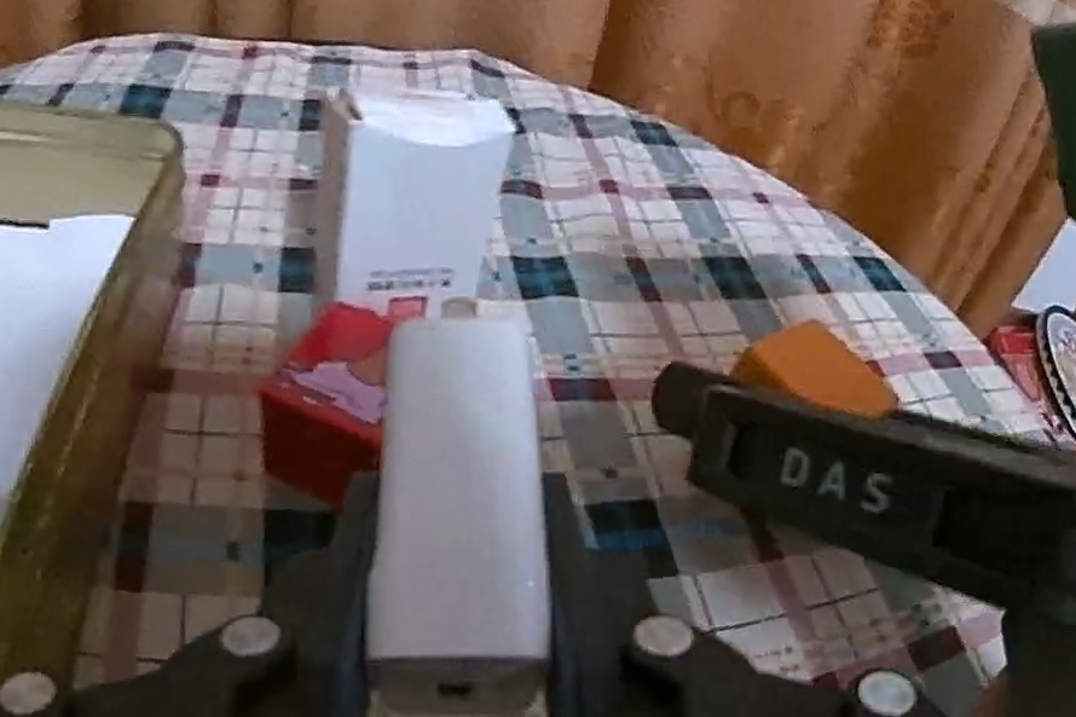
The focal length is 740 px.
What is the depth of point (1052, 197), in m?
0.553
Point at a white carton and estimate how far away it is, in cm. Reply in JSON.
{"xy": [414, 168], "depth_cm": 17.6}
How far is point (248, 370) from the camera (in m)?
0.206
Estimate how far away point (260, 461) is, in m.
0.183
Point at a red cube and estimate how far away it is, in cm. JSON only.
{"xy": [327, 392], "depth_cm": 16.4}
